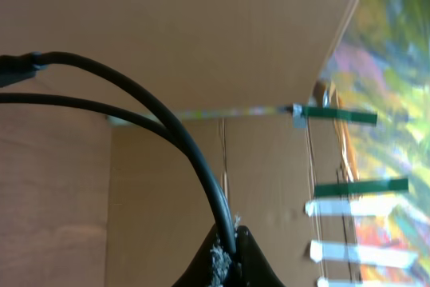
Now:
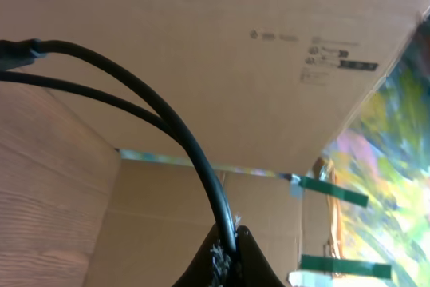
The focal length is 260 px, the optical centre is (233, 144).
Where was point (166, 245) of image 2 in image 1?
[177, 201]
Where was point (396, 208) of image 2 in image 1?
[408, 120]
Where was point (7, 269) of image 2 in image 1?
[20, 250]
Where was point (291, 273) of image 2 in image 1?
[307, 204]
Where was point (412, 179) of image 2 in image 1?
[422, 86]
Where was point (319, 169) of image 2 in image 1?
[321, 94]
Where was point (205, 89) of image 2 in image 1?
[170, 17]
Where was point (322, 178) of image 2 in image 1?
[326, 104]
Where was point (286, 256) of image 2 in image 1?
[299, 188]
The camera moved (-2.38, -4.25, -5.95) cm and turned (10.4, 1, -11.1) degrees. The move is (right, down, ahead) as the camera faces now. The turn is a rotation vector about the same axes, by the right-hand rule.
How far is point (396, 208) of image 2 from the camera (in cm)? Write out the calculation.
In image 1: (408, 120)
Lens distortion: small
Corrected for the turn = (408, 120) rotated by (-10.4, -1, 11.1) degrees = (400, 201)
Disparity in y = 201 - 208 = -7 px, too small to triangulate
Estimated depth ~ 98.4 cm
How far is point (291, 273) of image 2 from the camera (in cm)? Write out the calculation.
In image 1: (307, 204)
Lens distortion: small
Corrected for the turn = (307, 204) rotated by (-10.4, -1, 11.1) degrees = (288, 270)
Disparity in x = 288 - 291 = -3 px, too small to triangulate
Estimated depth ~ 90.1 cm
